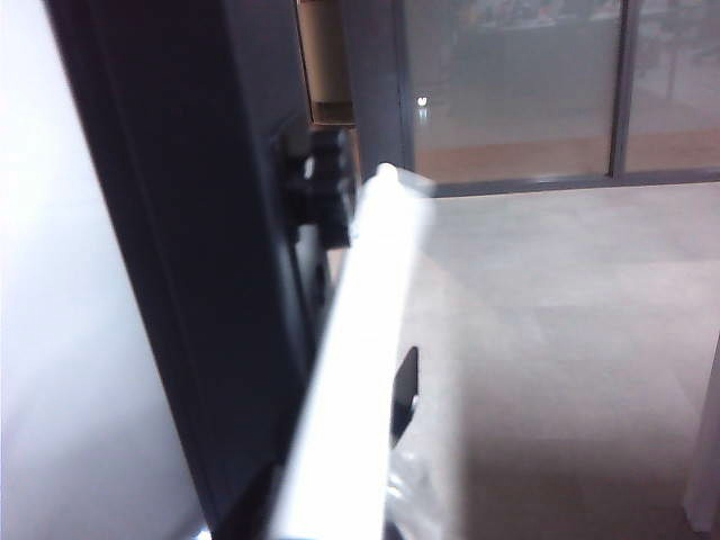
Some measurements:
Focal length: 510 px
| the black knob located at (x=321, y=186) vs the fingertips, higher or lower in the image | higher |
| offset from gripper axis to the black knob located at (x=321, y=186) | 0 millimetres right / 47 millimetres up |
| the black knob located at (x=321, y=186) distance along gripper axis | 23 millimetres |
